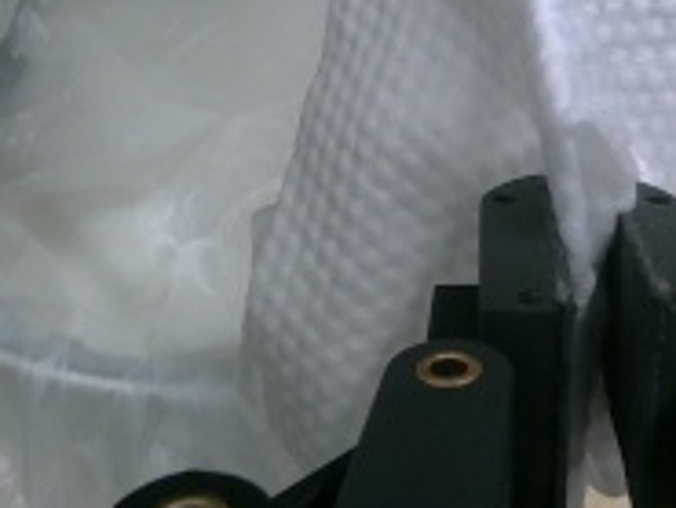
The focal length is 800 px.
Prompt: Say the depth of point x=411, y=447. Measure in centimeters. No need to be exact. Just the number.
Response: 6

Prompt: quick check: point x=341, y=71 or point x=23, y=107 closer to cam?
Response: point x=341, y=71

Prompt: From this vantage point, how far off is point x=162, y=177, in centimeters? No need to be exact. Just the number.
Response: 32

